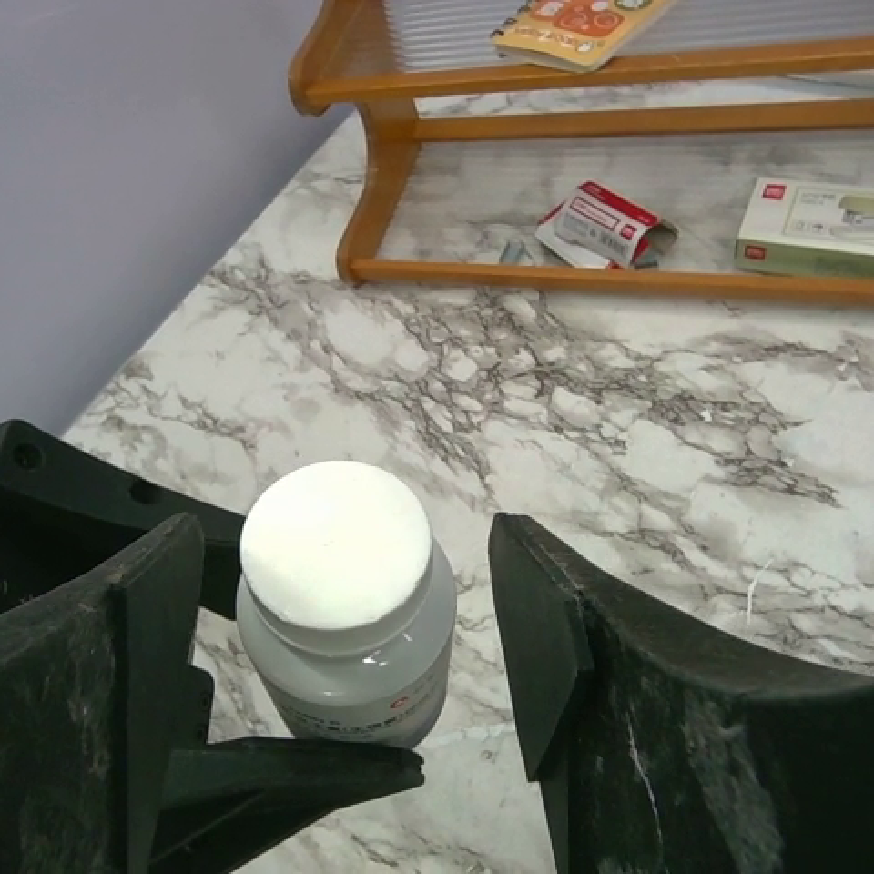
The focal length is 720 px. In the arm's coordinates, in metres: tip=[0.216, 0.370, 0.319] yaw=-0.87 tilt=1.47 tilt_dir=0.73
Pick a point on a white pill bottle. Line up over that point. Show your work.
White pill bottle: pixel (348, 583)
Spot straight below the gripper: (345, 528)
Offset right in the picture ~ 0.003 m
Offset up in the picture ~ -0.014 m
Picture right, in the arm's axes = (cos(yaw), sin(yaw)) = (cos(-0.87), sin(-0.87)) = (0.645, -0.764)
Picture up, in the arm's axes = (-sin(yaw), cos(yaw)) = (0.764, 0.645)
Move = offset right * picture right + offset up * picture up = 0.003 * (0.645, -0.764) + (-0.014) * (0.764, 0.645) = (-0.009, -0.011) m
Target = tip + move = (0.216, 0.370) + (-0.009, -0.011) = (0.207, 0.359) m
Length of the move = sqrt((-0.009)**2 + (-0.011)**2) = 0.014 m
Already lined up (within 0.02 m)? 0.014 < 0.02, so yes
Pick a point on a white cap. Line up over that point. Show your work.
White cap: pixel (335, 538)
Spot straight below the gripper: (345, 528)
Offset right in the picture ~ 0.000 m
Offset up in the picture ~ -0.004 m
Picture right, in the arm's axes = (cos(yaw), sin(yaw)) = (cos(-0.87), sin(-0.87)) = (0.645, -0.764)
Picture up, in the arm's axes = (-sin(yaw), cos(yaw)) = (0.764, 0.645)
Move = offset right * picture right + offset up * picture up = 0.000 * (0.645, -0.764) + (-0.004) * (0.764, 0.645) = (-0.003, -0.003) m
Target = tip + move = (0.216, 0.370) + (-0.003, -0.003) = (0.213, 0.367) m
Length of the move = sqrt((-0.003)**2 + (-0.003)**2) = 0.004 m
Already lined up (within 0.02 m)? 0.004 < 0.02, so yes
